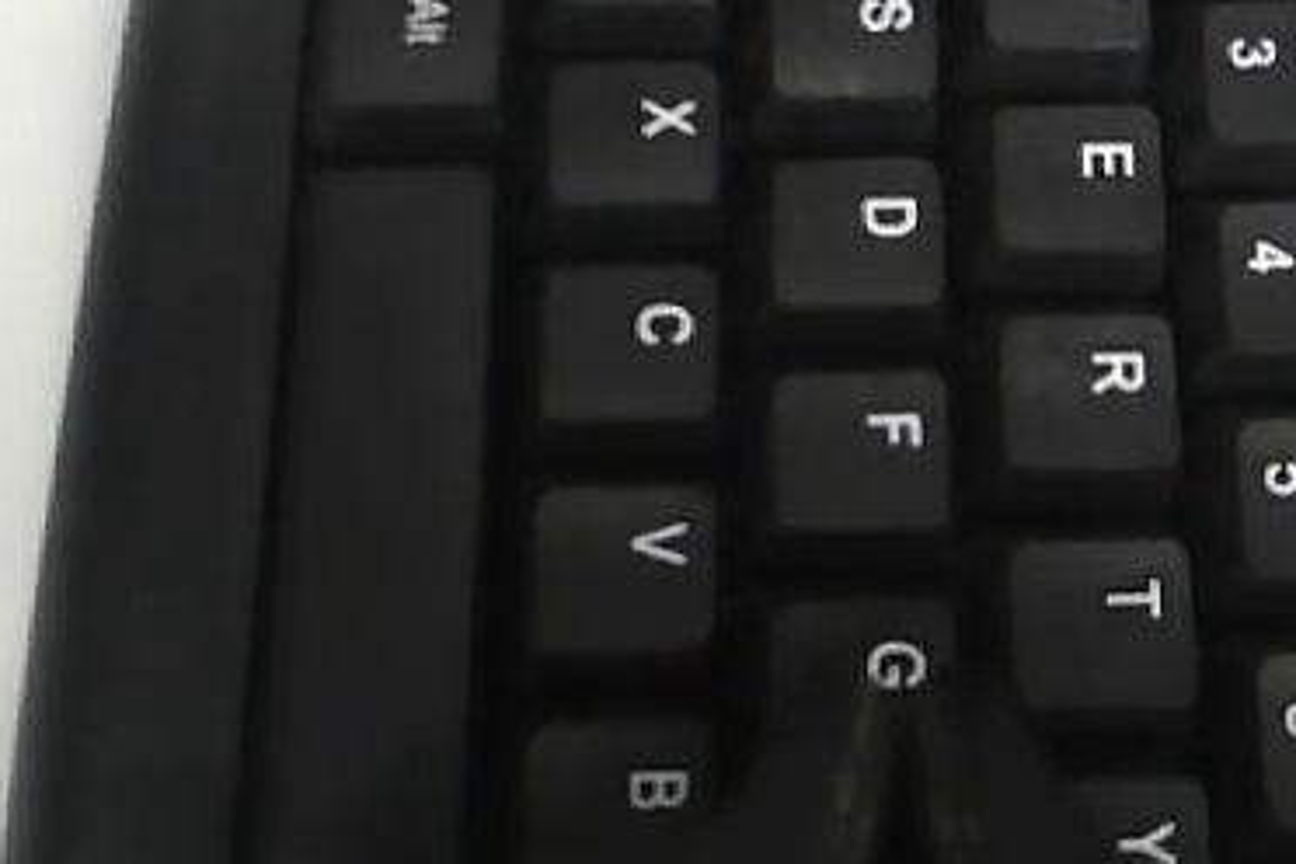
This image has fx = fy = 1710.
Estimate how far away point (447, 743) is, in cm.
13.3
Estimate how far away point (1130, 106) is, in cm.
14.8
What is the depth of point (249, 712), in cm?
13.6
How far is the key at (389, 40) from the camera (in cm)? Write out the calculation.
True size ≈ 1.6 cm
Edges: (318, 40), (499, 40)
Apparent size = 499 − 318 = 181 px
Distance = focal length × true size ÷ apparent size = 1710 × 1.6 ÷ 181 = 15.1 cm
